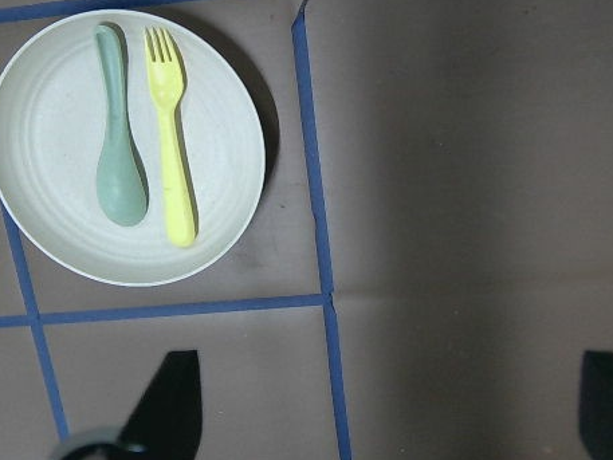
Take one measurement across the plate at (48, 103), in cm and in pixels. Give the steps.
Real span ≈ 20.5 cm
Edges: (125, 11), (125, 284)
Apparent span = 284 − 11 = 273 px
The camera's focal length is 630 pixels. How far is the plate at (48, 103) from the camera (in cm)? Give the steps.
Depth = focal length × real span ÷ apparent span = 630 × 20.5 ÷ 273 = 47.3 cm
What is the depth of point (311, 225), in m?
0.483
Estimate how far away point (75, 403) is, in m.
0.536
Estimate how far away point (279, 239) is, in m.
0.488
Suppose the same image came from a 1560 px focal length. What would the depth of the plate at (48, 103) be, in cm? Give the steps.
Depth = focal length × real span ÷ apparent span = 1560 × 20.5 ÷ 273 = 117.1 cm
